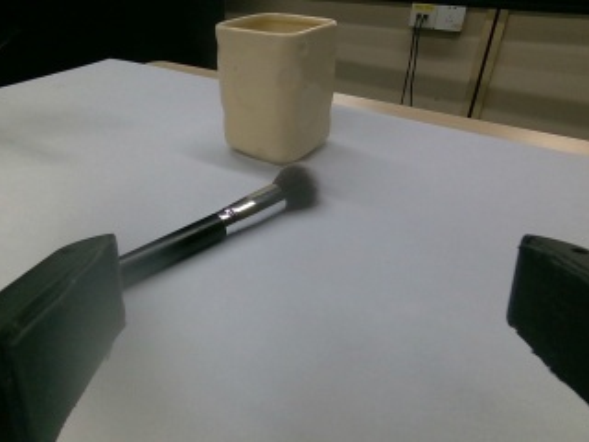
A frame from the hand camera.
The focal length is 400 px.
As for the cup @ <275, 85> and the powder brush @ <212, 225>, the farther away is the cup.
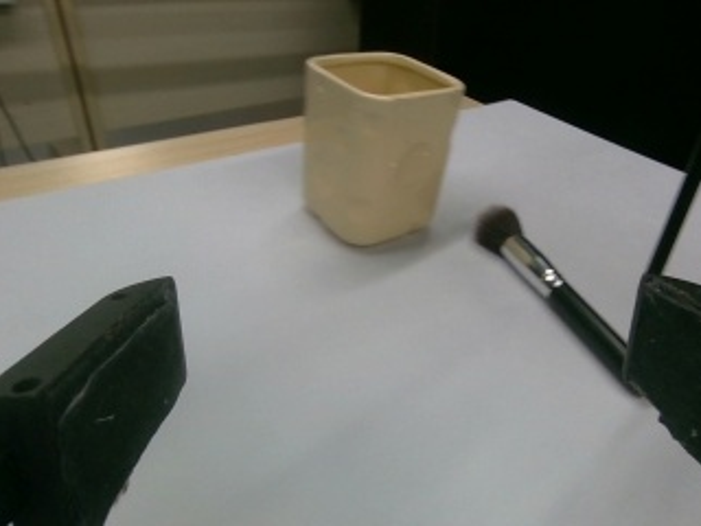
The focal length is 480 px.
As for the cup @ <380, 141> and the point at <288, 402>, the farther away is the cup @ <380, 141>.
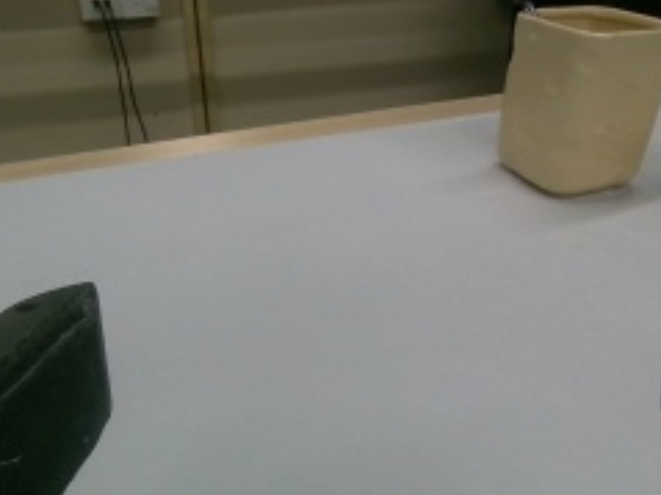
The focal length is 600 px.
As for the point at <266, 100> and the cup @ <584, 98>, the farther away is the point at <266, 100>.
